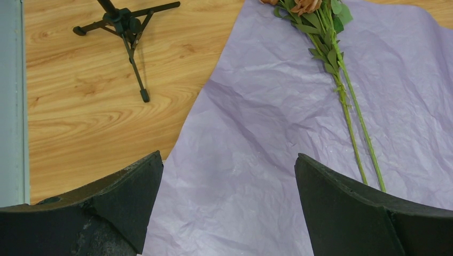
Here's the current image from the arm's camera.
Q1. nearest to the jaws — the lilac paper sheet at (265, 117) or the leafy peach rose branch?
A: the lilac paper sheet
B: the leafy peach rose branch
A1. A

